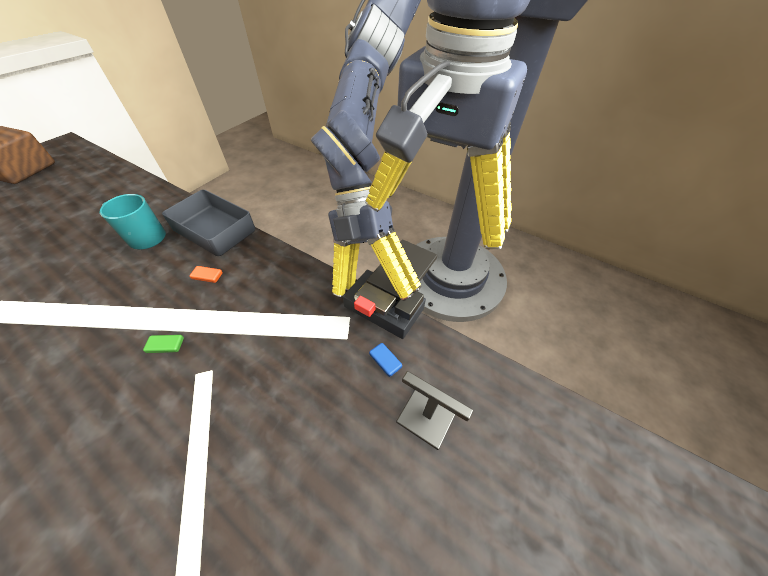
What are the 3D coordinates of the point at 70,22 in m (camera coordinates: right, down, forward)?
(-1.309, -1.109, 1.294)

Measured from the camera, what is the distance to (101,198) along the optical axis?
775mm

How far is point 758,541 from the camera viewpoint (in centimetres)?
38.1

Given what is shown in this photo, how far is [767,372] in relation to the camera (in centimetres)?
132.9

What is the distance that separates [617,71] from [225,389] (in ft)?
5.491

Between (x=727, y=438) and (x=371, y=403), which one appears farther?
(x=727, y=438)

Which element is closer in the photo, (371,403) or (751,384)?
(371,403)

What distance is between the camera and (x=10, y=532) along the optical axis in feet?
1.220

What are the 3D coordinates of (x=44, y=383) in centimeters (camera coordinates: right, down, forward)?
(-53.1, 14.9, 48.4)

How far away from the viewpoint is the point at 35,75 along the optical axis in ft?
3.525

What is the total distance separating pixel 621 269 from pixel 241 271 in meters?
1.904

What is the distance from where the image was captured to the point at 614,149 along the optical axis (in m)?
1.358

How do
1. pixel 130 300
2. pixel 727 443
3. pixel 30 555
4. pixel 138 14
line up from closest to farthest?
pixel 30 555 < pixel 130 300 < pixel 727 443 < pixel 138 14

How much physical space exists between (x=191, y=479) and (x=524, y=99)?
114.1 centimetres

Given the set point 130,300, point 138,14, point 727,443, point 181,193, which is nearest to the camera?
point 130,300

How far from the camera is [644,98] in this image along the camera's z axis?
3.941 feet

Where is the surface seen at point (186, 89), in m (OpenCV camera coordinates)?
(-1.123, -1.129, 1.761)

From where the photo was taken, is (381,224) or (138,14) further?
(138,14)

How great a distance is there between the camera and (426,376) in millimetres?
504

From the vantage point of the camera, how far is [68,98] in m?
1.165

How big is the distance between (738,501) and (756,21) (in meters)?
1.408

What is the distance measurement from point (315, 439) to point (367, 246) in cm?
139.0

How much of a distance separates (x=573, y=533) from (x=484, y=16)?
53.7 centimetres
